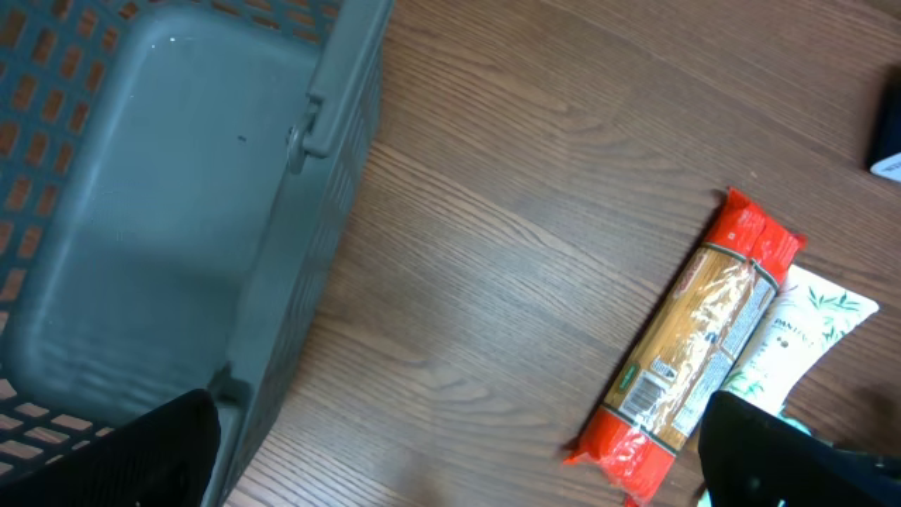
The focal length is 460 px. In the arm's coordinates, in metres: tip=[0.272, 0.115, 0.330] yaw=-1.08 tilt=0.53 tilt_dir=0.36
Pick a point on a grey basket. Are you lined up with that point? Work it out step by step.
Grey basket: at (189, 107)
Where the gripper would land: (423, 316)
Error right in the picture ~ -0.218 m
Error up in the picture ~ 0.189 m
Picture right, in the arm's axes = (cos(yaw), sin(yaw)) = (cos(-1.08), sin(-1.08)) = (0.471, -0.882)
Picture up, in the arm's axes = (-sin(yaw), cos(yaw)) = (0.882, 0.471)
Move = error right * picture right + error up * picture up = -0.218 * (0.471, -0.882) + 0.189 * (0.882, 0.471) = (0.064, 0.281) m
Target = tip + move = (0.272, 0.115) + (0.064, 0.281) = (0.336, 0.396) m
Length of the move = sqrt(0.064**2 + 0.281**2) = 0.288 m
Lined up (within 0.02 m)? 0.288 >= 0.02, so no
